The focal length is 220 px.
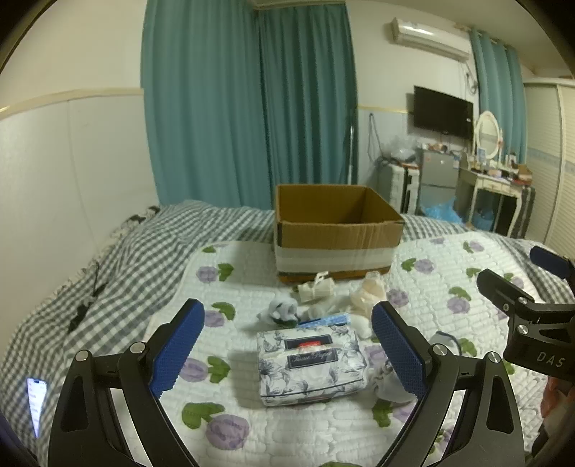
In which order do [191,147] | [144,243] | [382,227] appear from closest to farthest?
[382,227], [144,243], [191,147]

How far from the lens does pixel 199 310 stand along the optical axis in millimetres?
103

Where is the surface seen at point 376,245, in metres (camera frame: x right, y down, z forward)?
(0.146, 0.007, 0.338)

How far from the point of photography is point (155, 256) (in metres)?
0.373

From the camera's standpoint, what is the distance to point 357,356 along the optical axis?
20.2 cm

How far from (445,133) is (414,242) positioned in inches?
76.68

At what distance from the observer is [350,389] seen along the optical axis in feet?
0.594

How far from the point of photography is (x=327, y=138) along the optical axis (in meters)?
1.954

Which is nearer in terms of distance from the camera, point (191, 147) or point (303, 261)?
point (303, 261)

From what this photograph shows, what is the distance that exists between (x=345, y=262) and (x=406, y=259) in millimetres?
155

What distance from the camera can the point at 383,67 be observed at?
1.443 metres

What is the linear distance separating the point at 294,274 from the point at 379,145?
195.0 centimetres

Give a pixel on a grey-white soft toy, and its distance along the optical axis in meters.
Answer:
(282,311), 0.269 meters

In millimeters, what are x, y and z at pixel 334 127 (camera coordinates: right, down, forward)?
(472, -1096, 1893)

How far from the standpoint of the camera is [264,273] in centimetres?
39.6

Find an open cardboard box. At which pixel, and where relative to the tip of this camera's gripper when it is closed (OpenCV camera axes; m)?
(337, 230), offset (0.076, -0.051, 0.184)

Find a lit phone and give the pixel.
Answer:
(36, 399)

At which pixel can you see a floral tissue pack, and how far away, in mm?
(311, 366), 192 mm

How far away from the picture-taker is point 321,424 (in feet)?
0.550

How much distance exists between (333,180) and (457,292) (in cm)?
197.0

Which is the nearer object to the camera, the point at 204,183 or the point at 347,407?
the point at 347,407
